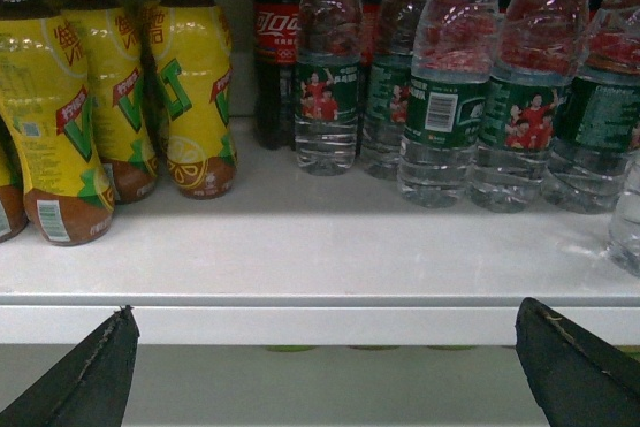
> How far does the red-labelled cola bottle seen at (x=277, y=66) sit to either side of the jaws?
Left 0.9 cm
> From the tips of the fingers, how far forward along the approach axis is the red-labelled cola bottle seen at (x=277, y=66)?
Approximately 42.5 cm
